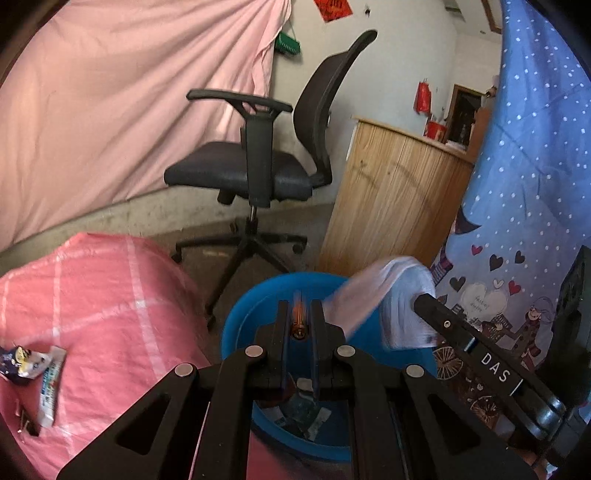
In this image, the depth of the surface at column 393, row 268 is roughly 15.4 cm.
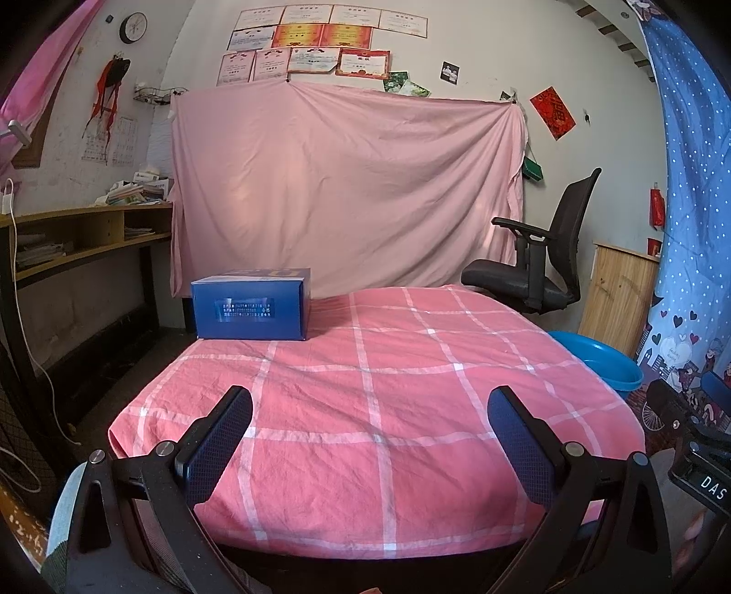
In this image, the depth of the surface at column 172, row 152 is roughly 97.1 cm.
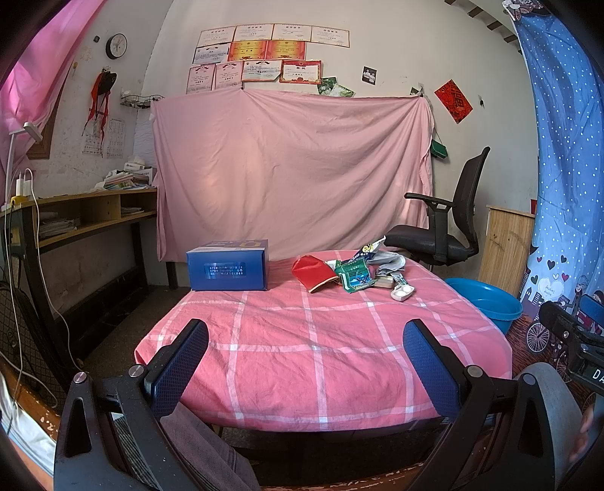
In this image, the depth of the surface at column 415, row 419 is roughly 20.3 cm.
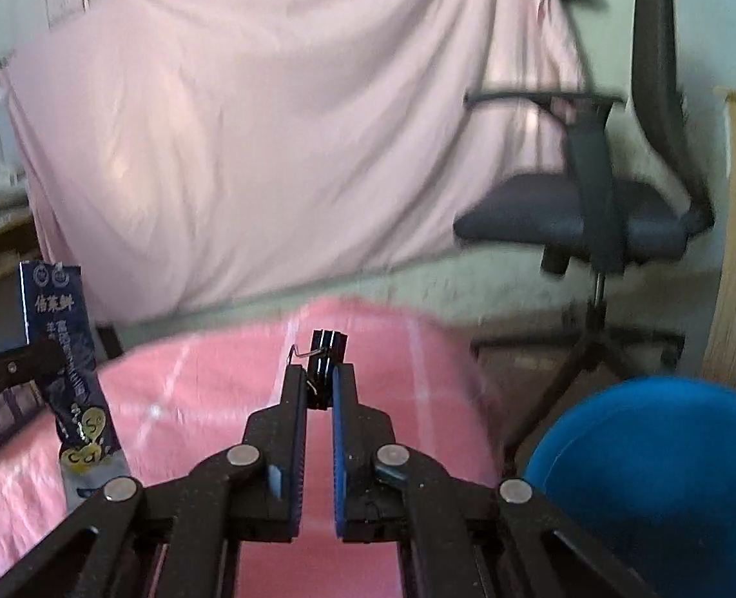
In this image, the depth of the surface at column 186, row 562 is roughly 4.7 cm.
